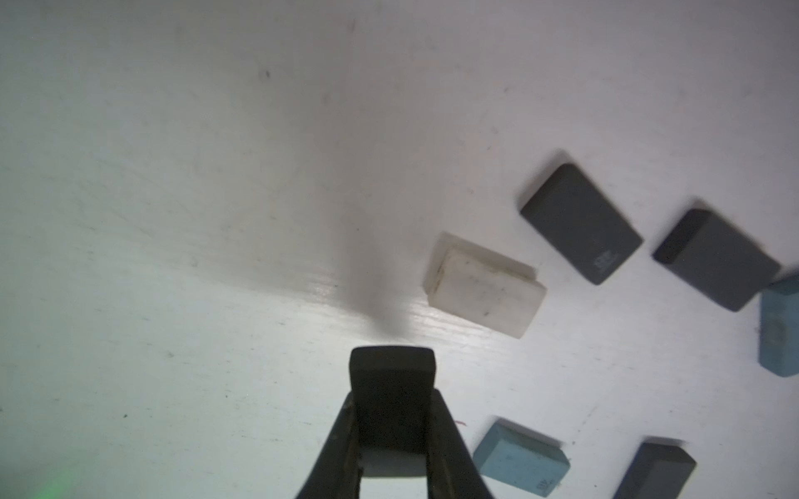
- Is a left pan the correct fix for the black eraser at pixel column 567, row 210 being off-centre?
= no
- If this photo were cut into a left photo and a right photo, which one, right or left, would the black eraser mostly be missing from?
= left
